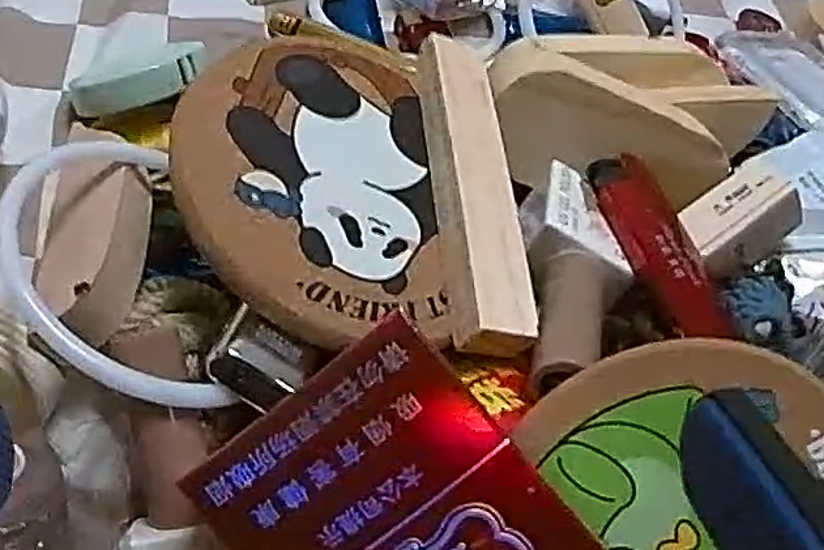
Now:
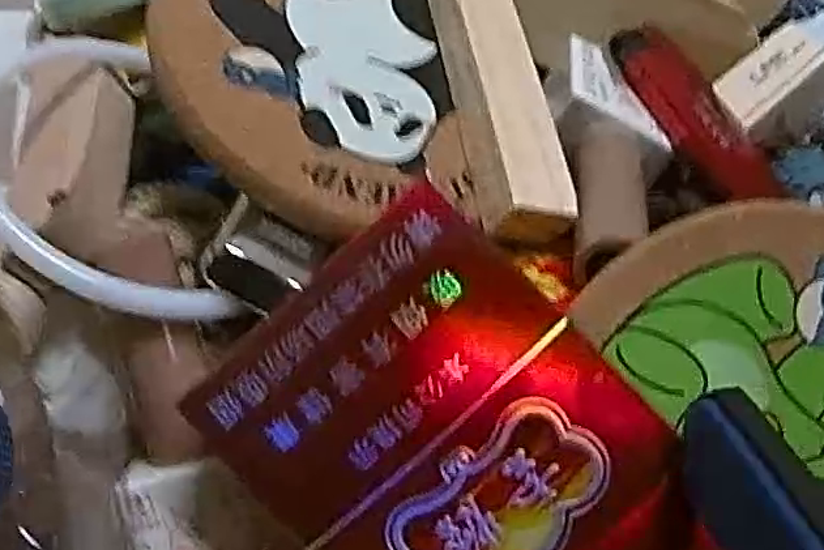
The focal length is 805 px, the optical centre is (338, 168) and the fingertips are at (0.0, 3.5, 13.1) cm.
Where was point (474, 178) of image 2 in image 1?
[449, 297]
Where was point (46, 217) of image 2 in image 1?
[69, 305]
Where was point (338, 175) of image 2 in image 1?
[329, 292]
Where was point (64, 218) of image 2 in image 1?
[85, 307]
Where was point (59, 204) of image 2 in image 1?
[81, 294]
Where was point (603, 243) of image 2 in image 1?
[556, 366]
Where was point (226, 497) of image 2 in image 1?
out of view
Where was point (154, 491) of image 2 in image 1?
out of view
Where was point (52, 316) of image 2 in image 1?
[70, 388]
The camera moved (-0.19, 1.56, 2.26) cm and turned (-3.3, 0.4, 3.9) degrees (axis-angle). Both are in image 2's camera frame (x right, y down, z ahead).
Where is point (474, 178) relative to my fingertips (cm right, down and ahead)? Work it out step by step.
In image 1: (449, 297)
Lens distortion: small
Without the rotation = (449, 297) rotated by (3.3, -0.4, -3.9) degrees = (449, 242)
Shift in y = 242 - 178 = 64 px
Pixels from centre = 242 - 168 = 74 px
Depth = (focal length · move down - pixels from centre · move ahead) / shift = (805 · 1.56 - 74 · 2.26) / 64 = (1255.8 - 167.24) / 64 = 1088.56 / 64 = 17.0 cm
Right of the camera = (x - centre x) · depth / focal length = (474 - 338) · 17.0 / 805 = 2.9 cm
Down from the camera = (y - centre y) · depth / focal length = (178 - 168) · 17.0 / 805 = 0.2 cm
From the fingertips = (right, down, depth) - fingertips = (2.9, 0.2, 17.0) - (0.0, 3.5, 13.1) = (2.9, -3.3, 3.9) cm
Between the fingers? no
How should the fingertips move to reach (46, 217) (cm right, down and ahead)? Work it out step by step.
In image 1: (69, 305)
Lens distortion: too large to triangulate
Depth ≈ 15.7 cm
Right of the camera ≈ -6.0 cm
Down from the camera ≈ 1.0 cm
From the fingertips = (right, down, depth) - fingertips = (-6.0, 1.0, 15.7) - (0.0, 3.5, 13.1) = (-6.0, -2.5, 2.6) cm
Between the fingers? no
